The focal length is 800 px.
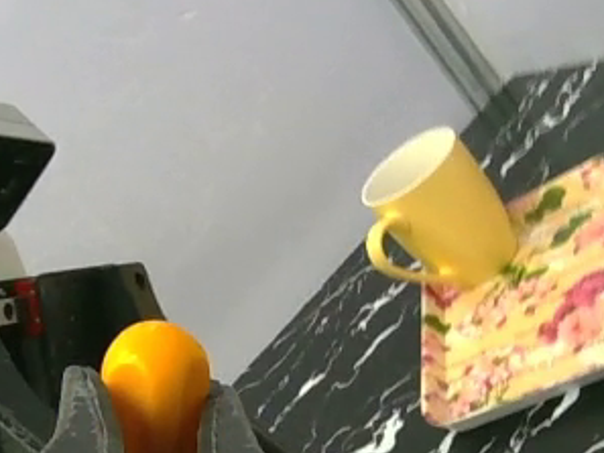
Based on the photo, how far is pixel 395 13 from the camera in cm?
86.2

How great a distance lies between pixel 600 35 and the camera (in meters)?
0.770

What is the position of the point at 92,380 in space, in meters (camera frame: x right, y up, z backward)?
(-0.033, -0.024, -0.122)

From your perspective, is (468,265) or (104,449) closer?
(104,449)

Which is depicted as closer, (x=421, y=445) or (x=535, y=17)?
(x=421, y=445)

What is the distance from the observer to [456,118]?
0.901 m

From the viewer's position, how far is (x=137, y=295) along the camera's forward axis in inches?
11.73

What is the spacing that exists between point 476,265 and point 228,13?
0.351 meters

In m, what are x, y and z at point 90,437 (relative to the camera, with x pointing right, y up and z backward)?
(-0.028, -0.028, -0.102)

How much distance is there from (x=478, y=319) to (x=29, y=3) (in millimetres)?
467

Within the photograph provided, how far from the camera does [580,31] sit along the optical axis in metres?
0.783

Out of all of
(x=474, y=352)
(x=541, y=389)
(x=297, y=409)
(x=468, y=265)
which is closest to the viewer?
(x=541, y=389)

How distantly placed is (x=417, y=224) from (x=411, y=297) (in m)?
0.107

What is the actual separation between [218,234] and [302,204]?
3.72 inches

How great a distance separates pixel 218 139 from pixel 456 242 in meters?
0.284

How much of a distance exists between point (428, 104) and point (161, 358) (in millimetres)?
793

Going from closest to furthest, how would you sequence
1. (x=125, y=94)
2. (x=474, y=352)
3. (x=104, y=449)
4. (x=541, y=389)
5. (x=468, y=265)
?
(x=104, y=449), (x=541, y=389), (x=474, y=352), (x=468, y=265), (x=125, y=94)

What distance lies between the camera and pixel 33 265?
0.715 metres

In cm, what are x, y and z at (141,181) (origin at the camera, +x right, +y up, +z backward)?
(-15.3, 4.3, -75.4)

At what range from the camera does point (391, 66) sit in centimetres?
86.5

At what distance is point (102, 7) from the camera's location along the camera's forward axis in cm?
72.9

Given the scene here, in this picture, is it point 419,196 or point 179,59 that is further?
point 179,59

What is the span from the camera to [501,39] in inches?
34.01
